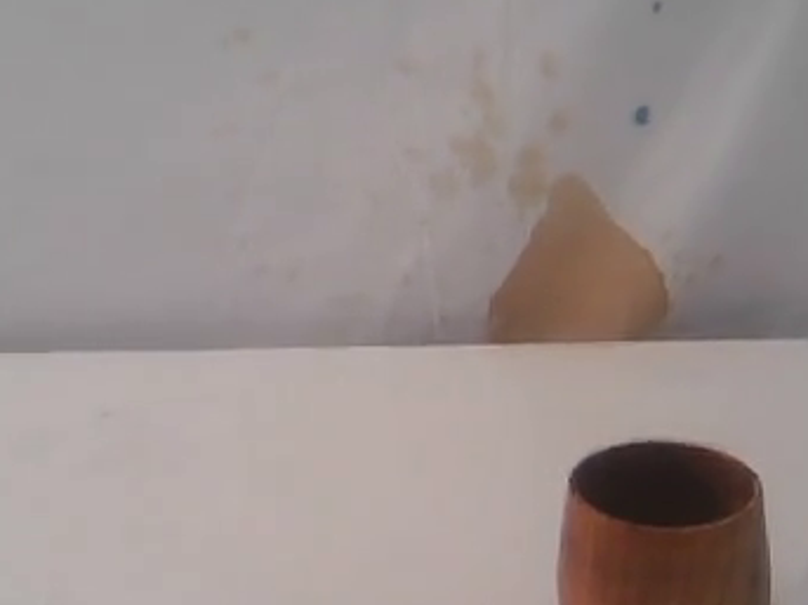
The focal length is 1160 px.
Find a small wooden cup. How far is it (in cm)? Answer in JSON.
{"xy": [663, 577], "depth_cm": 38.1}
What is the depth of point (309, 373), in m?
0.69
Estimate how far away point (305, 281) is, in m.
0.72
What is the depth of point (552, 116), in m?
0.64
